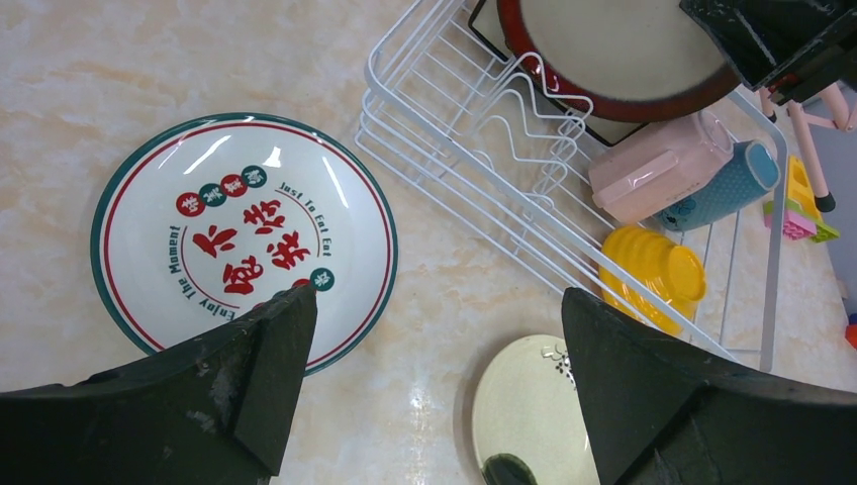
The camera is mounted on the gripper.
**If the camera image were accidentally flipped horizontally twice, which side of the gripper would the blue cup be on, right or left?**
right

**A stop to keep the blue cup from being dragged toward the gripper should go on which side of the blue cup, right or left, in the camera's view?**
left

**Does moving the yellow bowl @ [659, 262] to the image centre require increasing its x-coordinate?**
no

